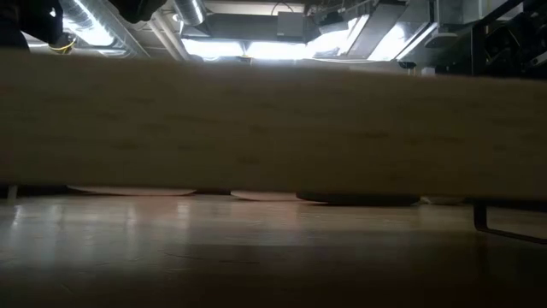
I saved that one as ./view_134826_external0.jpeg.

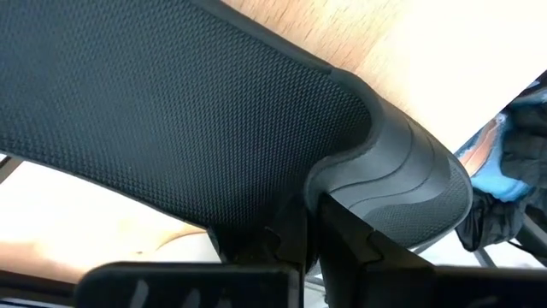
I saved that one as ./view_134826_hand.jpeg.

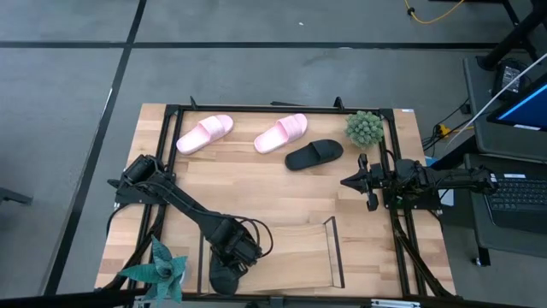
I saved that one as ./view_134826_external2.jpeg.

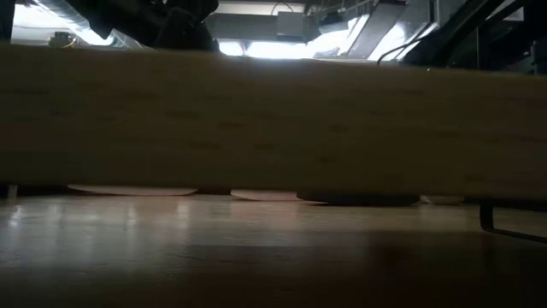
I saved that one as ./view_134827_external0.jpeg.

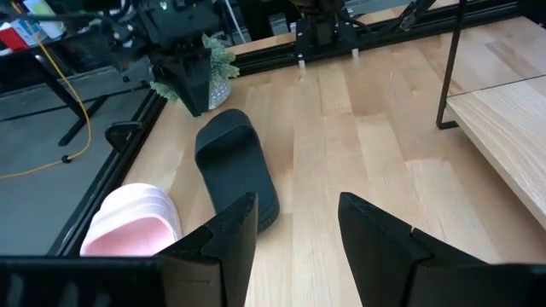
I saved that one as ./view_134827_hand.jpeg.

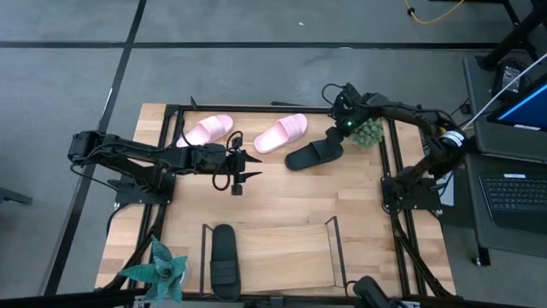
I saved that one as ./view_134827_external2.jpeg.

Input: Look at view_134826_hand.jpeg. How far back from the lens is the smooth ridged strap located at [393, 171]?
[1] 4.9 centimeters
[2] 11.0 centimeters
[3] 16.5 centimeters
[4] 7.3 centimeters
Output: [2]
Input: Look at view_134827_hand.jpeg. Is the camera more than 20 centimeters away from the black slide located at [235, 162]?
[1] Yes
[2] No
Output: [1]
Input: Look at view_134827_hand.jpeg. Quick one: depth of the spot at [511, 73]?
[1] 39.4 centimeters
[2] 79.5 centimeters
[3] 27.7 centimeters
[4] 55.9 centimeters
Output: [1]
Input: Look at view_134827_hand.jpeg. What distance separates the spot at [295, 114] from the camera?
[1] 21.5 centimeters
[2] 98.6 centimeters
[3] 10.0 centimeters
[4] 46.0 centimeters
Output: [4]
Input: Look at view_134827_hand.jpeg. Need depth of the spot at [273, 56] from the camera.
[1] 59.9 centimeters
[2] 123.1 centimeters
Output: [1]
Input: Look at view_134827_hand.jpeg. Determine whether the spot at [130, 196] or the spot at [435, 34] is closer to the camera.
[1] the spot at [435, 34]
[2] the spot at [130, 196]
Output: [2]
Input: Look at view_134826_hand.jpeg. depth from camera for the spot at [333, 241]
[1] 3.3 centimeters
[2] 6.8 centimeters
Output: [2]
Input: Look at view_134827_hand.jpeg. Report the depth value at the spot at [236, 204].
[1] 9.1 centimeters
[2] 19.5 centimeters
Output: [1]
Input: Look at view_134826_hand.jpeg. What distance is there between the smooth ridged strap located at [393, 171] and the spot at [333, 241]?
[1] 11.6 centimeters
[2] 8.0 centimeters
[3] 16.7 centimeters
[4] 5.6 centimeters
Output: [4]
